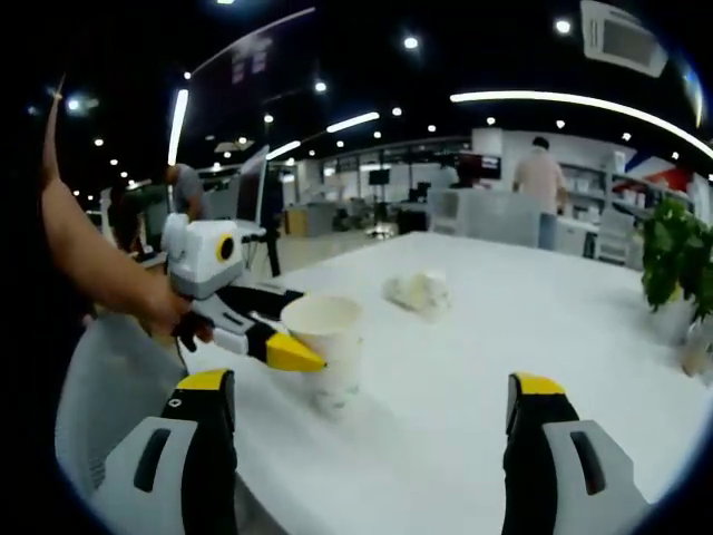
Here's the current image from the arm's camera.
Of the point at (406,271) and the point at (343,225), the camera is farther from the point at (343,225).
The real-world distance between the point at (531,206) and the point at (445,156) is approximately 493 cm.
Looking at the point at (318,405) and the point at (445,156), the one further back is the point at (445,156).
Measured point to point, the point at (343,225) and the point at (406,271) are 526 cm apart.
